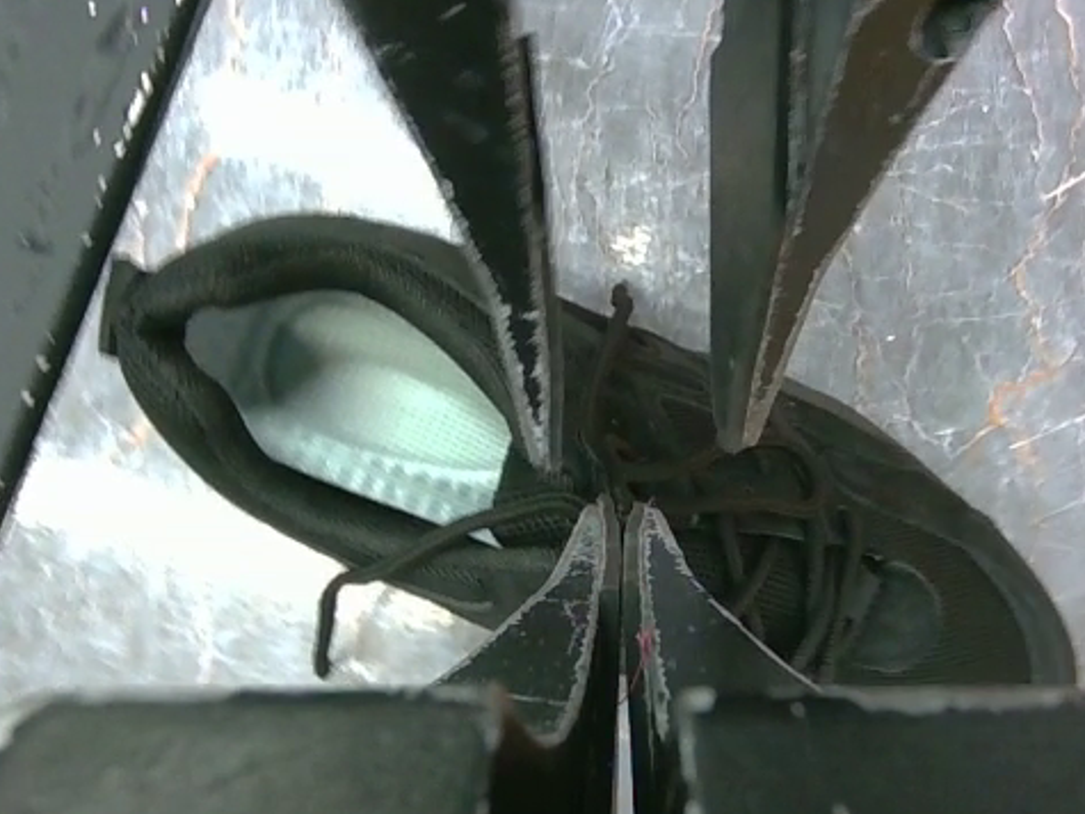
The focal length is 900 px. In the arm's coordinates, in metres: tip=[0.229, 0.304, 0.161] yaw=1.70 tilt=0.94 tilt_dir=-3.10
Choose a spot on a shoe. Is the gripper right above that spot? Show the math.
Shoe: at (309, 353)
Going straight down, the gripper lands at: (574, 507)
Error right in the image ~ -0.074 m
Error up in the image ~ 0.043 m
Image right, in the arm's axes = (cos(yaw), sin(yaw)) = (cos(1.70), sin(1.70)) = (-0.129, 0.992)
Image up, in the arm's axes = (-sin(yaw), cos(yaw)) = (-0.992, -0.129)
Move = error right * image right + error up * image up = -0.074 * (-0.129, 0.992) + 0.043 * (-0.992, -0.129) = (-0.033, -0.079) m
New position = tip + move = (0.229, 0.304) + (-0.033, -0.079) = (0.196, 0.225) m
Length of the move = sqrt((-0.033)**2 + (-0.079)**2) = 0.086 m
Lined up (within 0.02 m)? 0.086 >= 0.02, so no
